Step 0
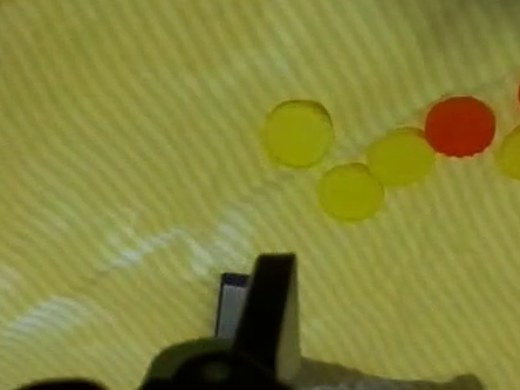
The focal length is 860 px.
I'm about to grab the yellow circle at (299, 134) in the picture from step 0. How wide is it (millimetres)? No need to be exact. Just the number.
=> 34
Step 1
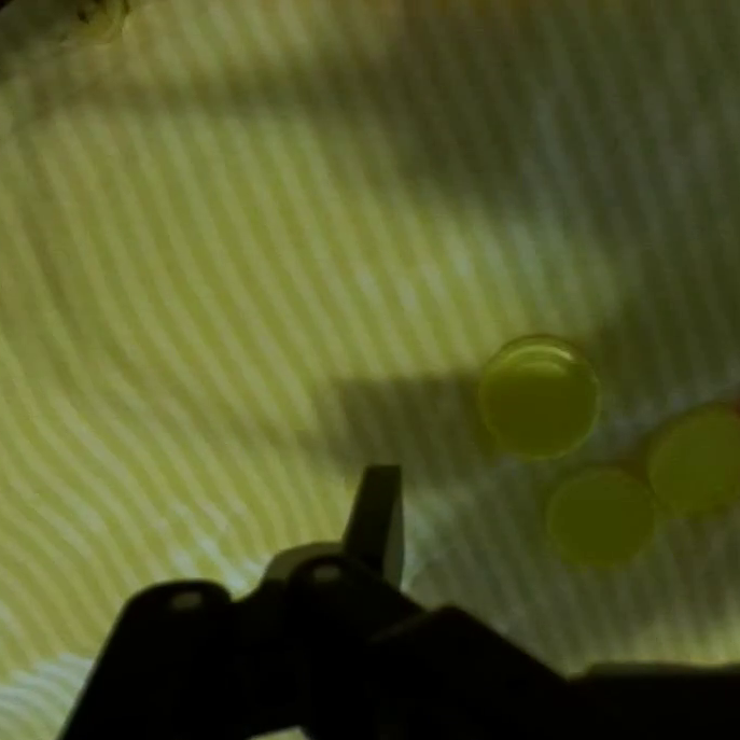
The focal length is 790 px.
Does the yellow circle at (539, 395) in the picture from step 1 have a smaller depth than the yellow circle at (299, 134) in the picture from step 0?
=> Yes
